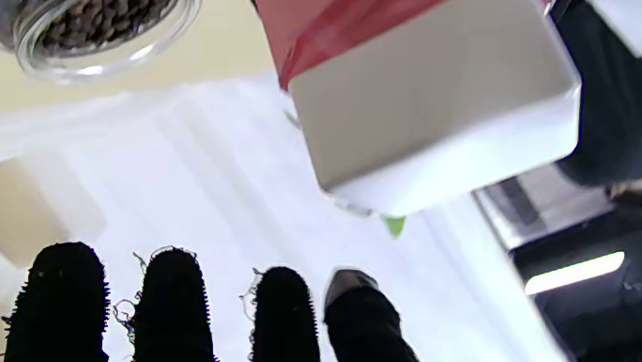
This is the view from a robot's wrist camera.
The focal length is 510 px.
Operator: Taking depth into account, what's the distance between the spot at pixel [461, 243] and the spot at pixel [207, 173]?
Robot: Roughly 64.6 cm in a straight line.
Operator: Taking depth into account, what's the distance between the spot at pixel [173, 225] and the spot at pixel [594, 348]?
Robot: Roughly 453.1 cm in a straight line.
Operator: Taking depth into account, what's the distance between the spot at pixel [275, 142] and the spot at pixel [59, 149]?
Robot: Roughly 37.3 cm in a straight line.
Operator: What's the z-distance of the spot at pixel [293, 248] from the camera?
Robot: Close to 77.1 cm.
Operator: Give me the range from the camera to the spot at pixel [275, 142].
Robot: Looks like 88.7 cm.
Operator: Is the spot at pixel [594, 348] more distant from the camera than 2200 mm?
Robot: yes
